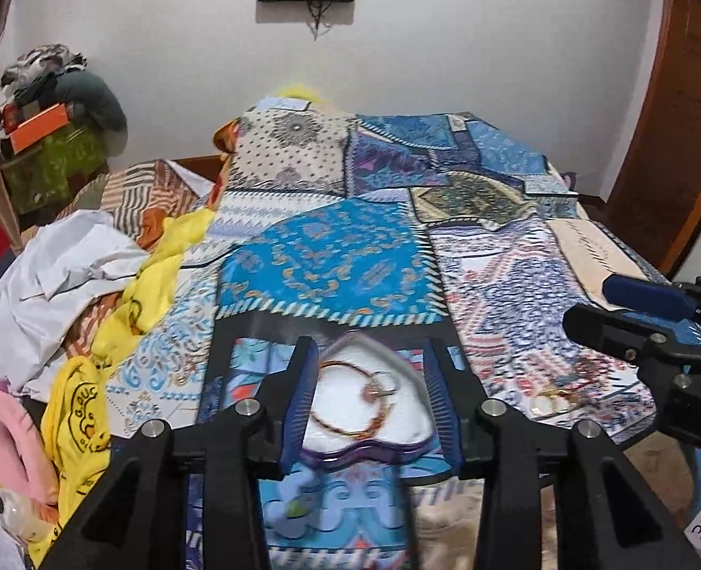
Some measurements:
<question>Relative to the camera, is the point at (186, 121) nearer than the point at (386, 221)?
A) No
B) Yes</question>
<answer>A) No</answer>
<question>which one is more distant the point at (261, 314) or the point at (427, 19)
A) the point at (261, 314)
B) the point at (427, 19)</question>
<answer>B) the point at (427, 19)</answer>
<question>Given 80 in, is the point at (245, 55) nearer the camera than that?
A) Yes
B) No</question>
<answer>A) Yes</answer>
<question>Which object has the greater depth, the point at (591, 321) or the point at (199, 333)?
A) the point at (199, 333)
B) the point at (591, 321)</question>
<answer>A) the point at (199, 333)</answer>
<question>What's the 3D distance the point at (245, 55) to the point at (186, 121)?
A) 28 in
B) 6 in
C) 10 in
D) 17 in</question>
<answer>D) 17 in</answer>
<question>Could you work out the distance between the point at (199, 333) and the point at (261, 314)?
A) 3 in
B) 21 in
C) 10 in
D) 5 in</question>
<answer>A) 3 in</answer>
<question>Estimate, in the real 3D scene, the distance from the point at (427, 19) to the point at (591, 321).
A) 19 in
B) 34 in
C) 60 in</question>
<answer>C) 60 in</answer>
